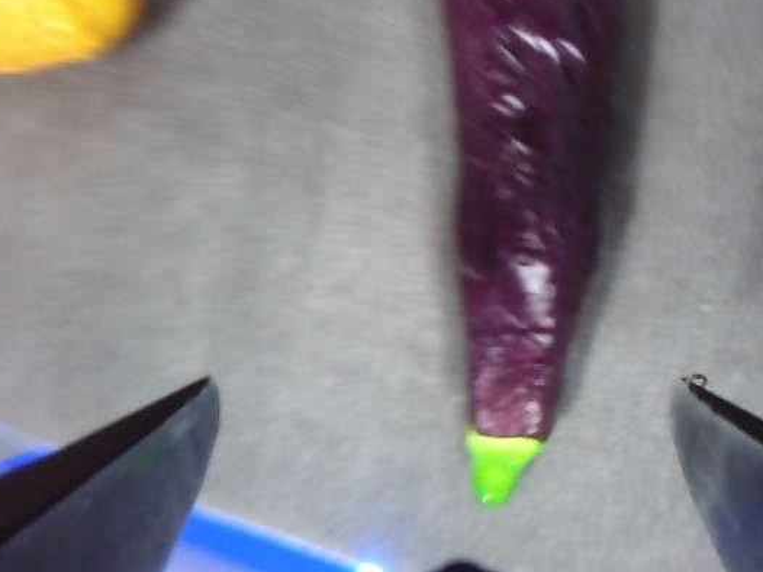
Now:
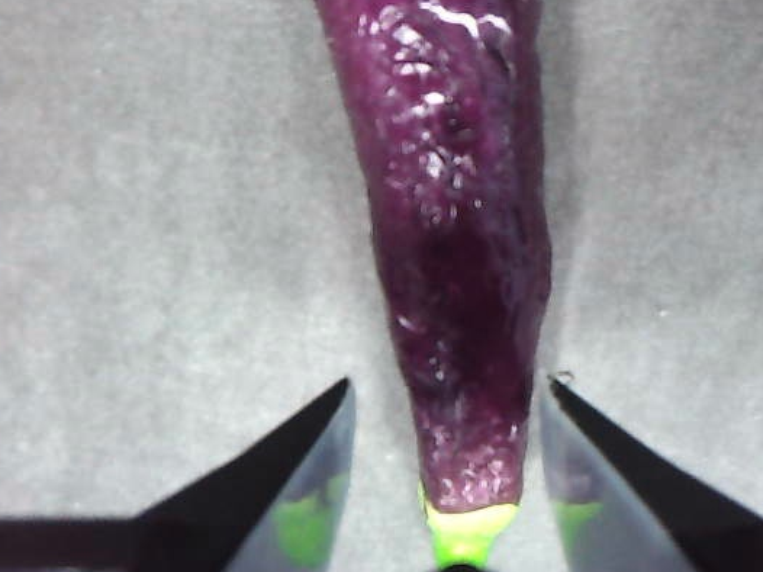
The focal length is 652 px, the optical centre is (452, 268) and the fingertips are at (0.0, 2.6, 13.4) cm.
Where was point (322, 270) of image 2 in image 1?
[422, 237]
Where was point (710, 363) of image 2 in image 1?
[743, 356]
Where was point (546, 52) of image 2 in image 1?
[623, 79]
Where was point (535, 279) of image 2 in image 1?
[581, 255]
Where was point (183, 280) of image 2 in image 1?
[315, 232]
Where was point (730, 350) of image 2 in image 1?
out of view
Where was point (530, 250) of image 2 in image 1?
[578, 229]
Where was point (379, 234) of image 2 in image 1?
[462, 203]
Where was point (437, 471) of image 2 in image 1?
[477, 397]
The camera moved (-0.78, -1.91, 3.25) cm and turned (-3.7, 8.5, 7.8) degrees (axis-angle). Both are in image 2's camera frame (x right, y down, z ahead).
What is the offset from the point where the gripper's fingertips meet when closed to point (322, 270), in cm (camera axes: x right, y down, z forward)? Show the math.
Same point in image 1: (422, 237)
Lens distortion: small
With the camera's turn undone = (422, 237) rotated by (3.7, -8.5, -7.8) degrees = (317, 205)
Shift in y = 205 - 270 = -65 px
Pixels from centre = 205 - 268 = -63 px
Depth = (focal length * move down - pixels from centre * move ahead) / shift = (652 * (-1.91) - (-63) * 3.25) / (-65) = (-1245.32 - (-204.75)) / (-65) = -1040.57 / (-65) = 16.0 cm
Right of the camera = (x - centre x) * depth / focal length = (322 - 452) * 16.0 / 652 = -3.2 cm
Down from the camera = (y - centre y) * depth / focal length = (270 - 268) * 16.0 / 652 = 0.0 cm
From the fingertips = (right, down, depth) - fingertips = (-3.2, 0.0, 16.0) - (0.0, 2.6, 13.4) = (-3.2, -2.6, 2.6) cm
Would closing now pinch that exact spot? no
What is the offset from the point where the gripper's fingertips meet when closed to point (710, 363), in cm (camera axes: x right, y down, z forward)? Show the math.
Same point in image 1: (743, 356)
Lens distortion: small
With the camera's turn undone = (743, 356) rotated by (3.7, -8.5, -7.8) degrees = (638, 278)
Shift in y = 278 - 363 = -85 px
Pixels from centre = 278 - 268 = 10 px
Depth = (focal length * move down - pixels from centre * move ahead) / shift = (652 * (-1.91) - 10 * 3.25) / (-85) = (-1245.32 - 32.5) / (-85) = -1277.82 / (-85) = 15.0 cm
Right of the camera = (x - centre x) * depth / focal length = (710 - 452) * 15.0 / 652 = 5.9 cm
Down from the camera = (y - centre y) * depth / focal length = (363 - 268) * 15.0 / 652 = 2.2 cm
From the fingertips = (right, down, depth) - fingertips = (5.9, 2.2, 15.0) - (0.0, 2.6, 13.4) = (5.9, -0.4, 1.6) cm
Would closing now pinch that exact spot? no
